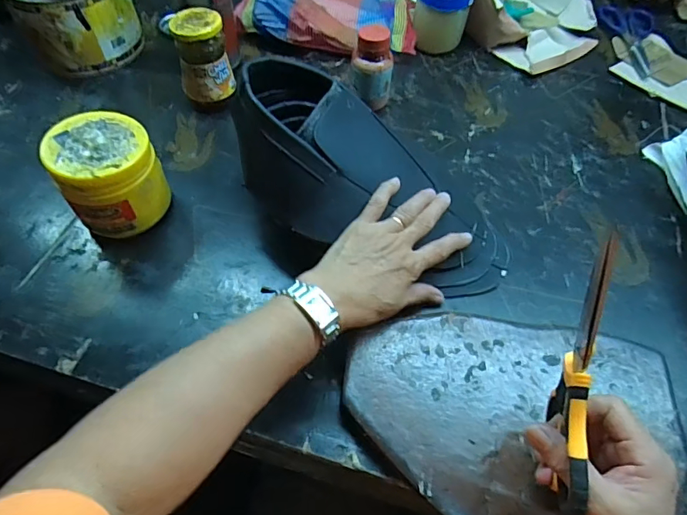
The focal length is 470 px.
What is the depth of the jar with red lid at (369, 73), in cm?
58.0
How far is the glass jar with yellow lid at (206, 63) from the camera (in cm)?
56.9
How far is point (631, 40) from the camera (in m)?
0.701
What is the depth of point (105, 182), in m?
0.424
